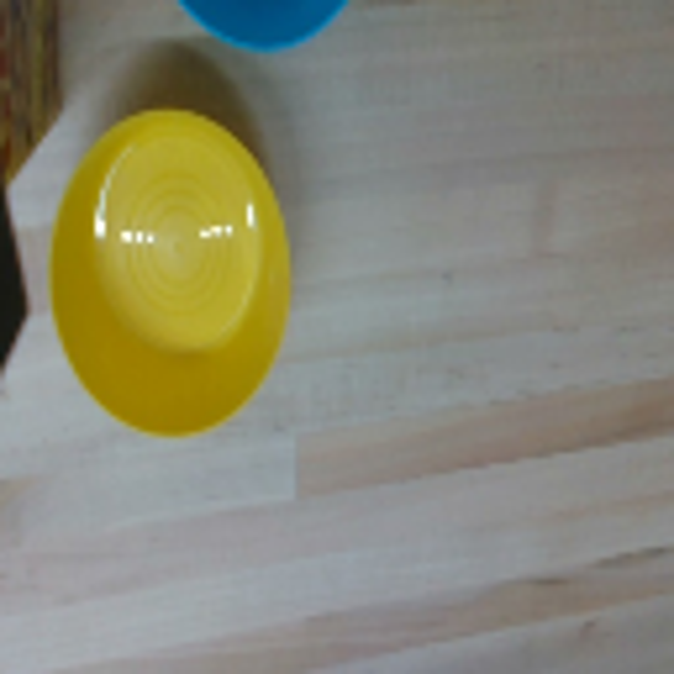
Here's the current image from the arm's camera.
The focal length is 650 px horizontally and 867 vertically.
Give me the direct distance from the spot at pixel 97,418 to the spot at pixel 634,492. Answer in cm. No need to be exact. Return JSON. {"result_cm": 37}
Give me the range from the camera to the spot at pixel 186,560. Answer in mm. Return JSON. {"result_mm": 415}
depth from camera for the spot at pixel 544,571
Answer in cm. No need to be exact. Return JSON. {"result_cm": 48}
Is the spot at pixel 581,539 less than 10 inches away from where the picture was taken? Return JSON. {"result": false}
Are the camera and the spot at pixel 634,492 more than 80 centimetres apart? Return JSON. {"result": false}
